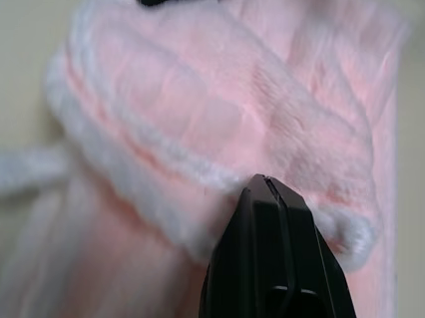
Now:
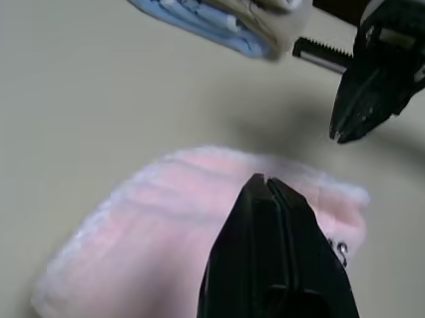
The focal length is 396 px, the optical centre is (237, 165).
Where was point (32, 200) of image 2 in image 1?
out of view
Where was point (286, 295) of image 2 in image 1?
on the gripper
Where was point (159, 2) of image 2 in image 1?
out of view
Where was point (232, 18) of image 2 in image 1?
out of view
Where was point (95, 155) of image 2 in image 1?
out of view
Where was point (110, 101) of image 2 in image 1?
out of view
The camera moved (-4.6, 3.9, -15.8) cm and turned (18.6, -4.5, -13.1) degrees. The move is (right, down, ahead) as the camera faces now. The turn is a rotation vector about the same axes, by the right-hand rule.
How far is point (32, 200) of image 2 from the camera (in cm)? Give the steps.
Match in image 1: out of view, so can't triangulate
Depth by eye ≈ 24.9 cm
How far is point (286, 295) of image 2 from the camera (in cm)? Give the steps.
Match in image 1: it moves with the camera, so can't triangulate
Depth by eye ≈ 8.0 cm
